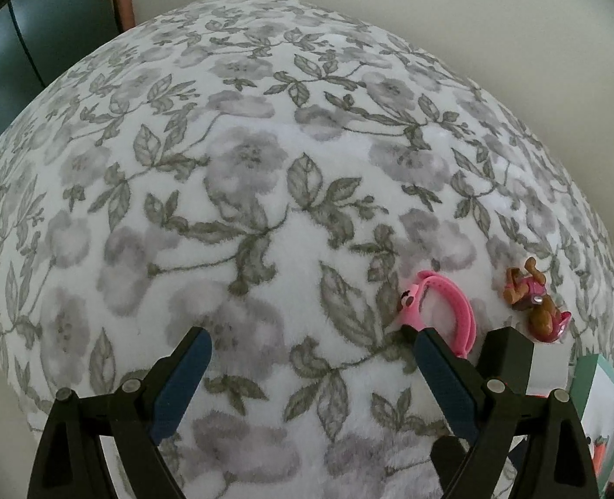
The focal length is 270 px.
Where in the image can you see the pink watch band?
(443,306)

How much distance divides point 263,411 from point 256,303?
0.211 ft

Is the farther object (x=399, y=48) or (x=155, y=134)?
(x=399, y=48)

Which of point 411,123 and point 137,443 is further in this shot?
point 411,123

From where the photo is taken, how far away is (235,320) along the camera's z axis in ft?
0.485

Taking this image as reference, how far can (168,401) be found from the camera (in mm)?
66

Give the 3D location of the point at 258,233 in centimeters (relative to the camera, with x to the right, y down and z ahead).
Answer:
(-3.1, -1.0, 16.9)

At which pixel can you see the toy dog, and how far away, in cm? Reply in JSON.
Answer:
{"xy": [533, 302], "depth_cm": 14.9}

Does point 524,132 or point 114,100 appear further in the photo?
point 524,132

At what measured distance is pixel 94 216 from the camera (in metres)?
0.160

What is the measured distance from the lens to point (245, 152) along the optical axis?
192 millimetres

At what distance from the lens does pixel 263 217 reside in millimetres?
174

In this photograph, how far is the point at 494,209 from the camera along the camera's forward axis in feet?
0.656

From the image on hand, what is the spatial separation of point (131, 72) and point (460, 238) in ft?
1.359

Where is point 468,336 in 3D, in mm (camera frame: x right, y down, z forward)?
(104, 55, 144)

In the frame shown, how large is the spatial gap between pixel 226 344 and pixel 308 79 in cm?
25.4

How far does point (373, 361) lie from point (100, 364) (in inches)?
6.97

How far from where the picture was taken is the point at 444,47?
0.998 feet

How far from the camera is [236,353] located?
0.463 ft
